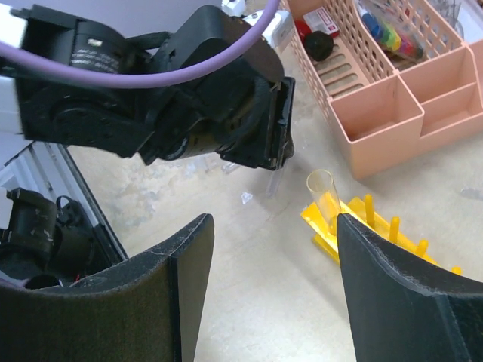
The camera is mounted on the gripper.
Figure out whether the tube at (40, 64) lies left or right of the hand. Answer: Left, I think.
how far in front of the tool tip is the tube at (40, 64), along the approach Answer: 7.8 cm or so.
